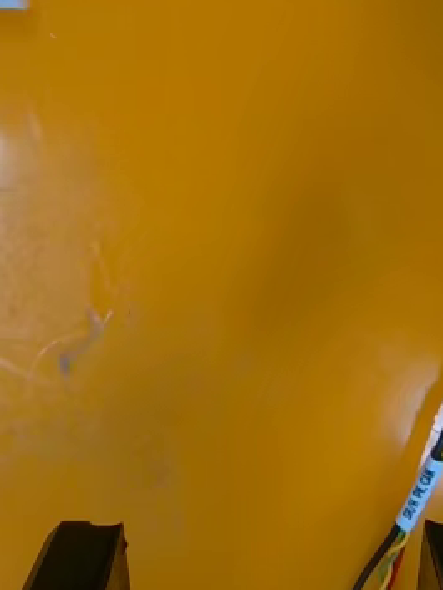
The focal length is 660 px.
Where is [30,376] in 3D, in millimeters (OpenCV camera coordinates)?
(-42, 18, 154)

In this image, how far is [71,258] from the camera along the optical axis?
0.457 ft

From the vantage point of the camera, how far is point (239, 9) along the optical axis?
115 millimetres

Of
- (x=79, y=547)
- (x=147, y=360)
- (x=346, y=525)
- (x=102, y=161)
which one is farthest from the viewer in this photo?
(x=346, y=525)

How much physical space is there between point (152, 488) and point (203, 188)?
0.078m

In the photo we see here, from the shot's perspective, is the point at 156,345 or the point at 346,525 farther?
the point at 346,525

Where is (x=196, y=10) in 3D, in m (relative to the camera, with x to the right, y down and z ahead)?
(-0.005, -0.051, 0.115)

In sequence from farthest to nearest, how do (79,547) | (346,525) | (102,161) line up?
(346,525) > (102,161) > (79,547)

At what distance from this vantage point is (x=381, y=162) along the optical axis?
0.127 meters

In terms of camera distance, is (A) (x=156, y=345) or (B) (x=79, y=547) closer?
(B) (x=79, y=547)

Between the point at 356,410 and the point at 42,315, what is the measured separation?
0.074m

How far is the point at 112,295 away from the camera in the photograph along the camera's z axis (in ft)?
0.469

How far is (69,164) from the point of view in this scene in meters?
0.130

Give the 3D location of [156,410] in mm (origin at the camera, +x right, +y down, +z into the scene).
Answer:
(-15, 26, 157)

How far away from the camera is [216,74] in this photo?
12.0cm

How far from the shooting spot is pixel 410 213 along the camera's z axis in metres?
0.131

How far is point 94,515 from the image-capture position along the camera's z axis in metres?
0.172

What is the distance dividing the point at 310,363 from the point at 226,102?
6.1cm

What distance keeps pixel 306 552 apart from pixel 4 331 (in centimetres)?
9.4

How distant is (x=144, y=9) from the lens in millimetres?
115

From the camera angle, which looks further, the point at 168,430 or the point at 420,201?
the point at 168,430

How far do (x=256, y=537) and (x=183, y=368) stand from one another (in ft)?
0.175

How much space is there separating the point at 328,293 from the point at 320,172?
2.7cm
